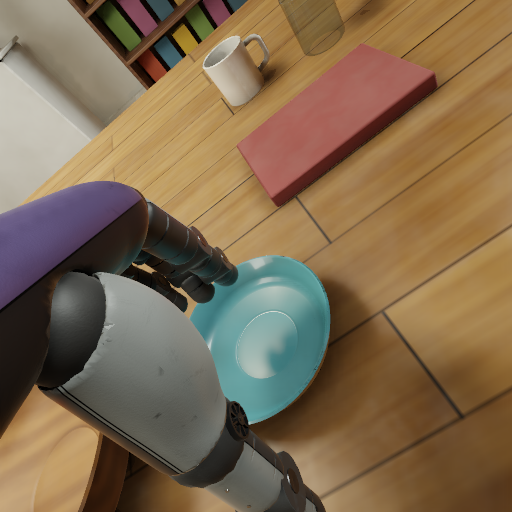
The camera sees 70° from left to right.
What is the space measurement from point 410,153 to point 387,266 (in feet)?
0.515

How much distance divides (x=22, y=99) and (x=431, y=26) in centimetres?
315.0

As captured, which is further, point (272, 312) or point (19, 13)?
point (19, 13)

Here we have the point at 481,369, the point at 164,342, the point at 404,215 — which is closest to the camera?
the point at 164,342

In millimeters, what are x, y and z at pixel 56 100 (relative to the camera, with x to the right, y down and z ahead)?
(-1648, -1285, 3018)

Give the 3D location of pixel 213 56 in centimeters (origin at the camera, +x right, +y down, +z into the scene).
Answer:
(-8.6, -40.5, 74.1)

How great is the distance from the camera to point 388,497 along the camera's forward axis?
27.4 centimetres

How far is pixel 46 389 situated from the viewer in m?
0.122

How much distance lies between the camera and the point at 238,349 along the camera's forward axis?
1.362 ft

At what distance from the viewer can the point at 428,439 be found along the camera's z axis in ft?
0.918

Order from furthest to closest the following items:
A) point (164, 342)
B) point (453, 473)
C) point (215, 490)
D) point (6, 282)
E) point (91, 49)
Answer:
point (91, 49), point (453, 473), point (215, 490), point (164, 342), point (6, 282)

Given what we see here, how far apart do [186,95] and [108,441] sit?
2.802ft

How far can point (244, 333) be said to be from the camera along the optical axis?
423 millimetres

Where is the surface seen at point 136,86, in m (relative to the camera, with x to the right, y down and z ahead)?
(-1.217, -1.727, 3.720)

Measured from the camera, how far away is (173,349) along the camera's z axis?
13.1cm

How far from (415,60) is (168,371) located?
1.890ft

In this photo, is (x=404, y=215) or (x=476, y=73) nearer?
(x=404, y=215)

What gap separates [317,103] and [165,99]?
0.622 m

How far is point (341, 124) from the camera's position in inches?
19.72

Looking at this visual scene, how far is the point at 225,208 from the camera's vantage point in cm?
58.9

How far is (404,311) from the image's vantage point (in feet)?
1.124

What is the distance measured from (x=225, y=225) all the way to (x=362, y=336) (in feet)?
0.947

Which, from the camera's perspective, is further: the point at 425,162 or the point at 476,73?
the point at 476,73
